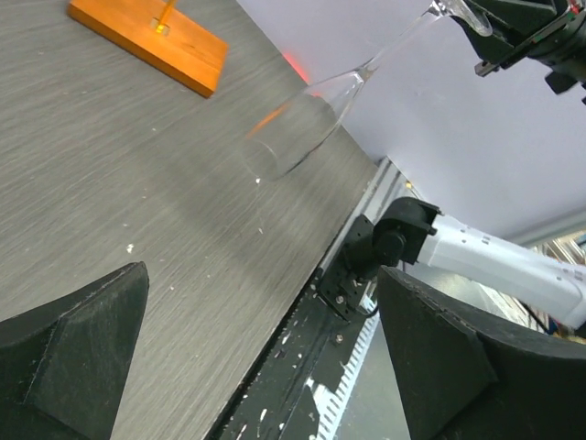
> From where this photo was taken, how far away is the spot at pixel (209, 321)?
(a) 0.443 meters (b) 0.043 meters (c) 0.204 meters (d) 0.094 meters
a
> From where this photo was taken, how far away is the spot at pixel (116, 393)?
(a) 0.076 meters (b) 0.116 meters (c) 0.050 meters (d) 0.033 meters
b
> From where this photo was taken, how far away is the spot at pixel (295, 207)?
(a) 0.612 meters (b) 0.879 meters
a
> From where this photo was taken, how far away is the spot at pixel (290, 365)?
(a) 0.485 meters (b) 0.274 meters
a
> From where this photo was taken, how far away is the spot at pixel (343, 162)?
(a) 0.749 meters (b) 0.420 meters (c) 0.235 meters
a
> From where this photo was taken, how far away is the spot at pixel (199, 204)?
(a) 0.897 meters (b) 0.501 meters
b
